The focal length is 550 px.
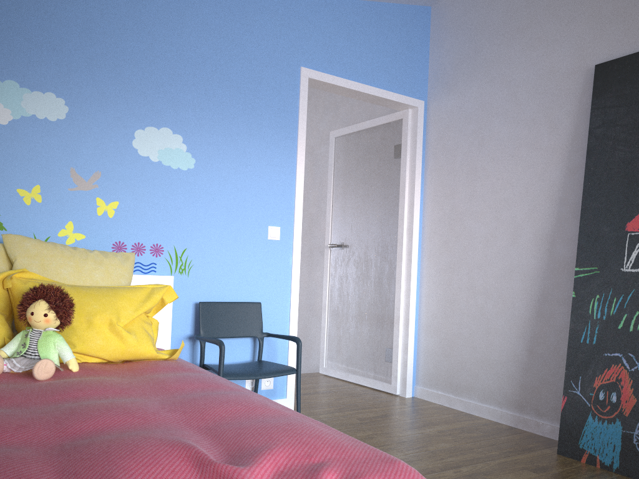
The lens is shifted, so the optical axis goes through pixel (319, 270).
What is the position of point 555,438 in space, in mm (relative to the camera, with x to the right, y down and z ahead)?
(1294, 926, 3027)

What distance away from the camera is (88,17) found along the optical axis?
2.75 m

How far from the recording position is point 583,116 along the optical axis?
2976 millimetres

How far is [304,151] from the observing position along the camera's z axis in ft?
11.3

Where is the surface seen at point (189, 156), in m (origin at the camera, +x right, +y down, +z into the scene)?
(-0.72, -0.63, 3.04)

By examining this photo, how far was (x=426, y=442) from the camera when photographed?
2874 millimetres

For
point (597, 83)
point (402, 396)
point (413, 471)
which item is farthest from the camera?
point (402, 396)

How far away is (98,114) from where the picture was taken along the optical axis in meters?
2.78

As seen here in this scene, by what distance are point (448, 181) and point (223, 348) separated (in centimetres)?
201

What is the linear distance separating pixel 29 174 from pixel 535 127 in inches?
108

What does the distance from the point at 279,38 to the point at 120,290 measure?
191 centimetres

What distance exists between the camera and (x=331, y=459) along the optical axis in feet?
3.98

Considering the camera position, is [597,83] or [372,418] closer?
[597,83]

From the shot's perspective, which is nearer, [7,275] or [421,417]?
[7,275]

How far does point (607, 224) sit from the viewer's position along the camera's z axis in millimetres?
2722

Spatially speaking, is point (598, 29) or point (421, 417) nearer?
point (598, 29)

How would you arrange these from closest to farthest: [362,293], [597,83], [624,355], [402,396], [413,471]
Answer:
[413,471]
[624,355]
[597,83]
[402,396]
[362,293]

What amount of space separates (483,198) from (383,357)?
1.38m

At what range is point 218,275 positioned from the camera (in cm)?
315

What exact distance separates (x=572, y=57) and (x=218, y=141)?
6.62 feet

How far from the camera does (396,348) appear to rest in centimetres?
399

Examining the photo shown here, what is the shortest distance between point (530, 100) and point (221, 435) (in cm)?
281

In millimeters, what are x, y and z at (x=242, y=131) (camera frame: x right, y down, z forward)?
(-448, -807, 3214)
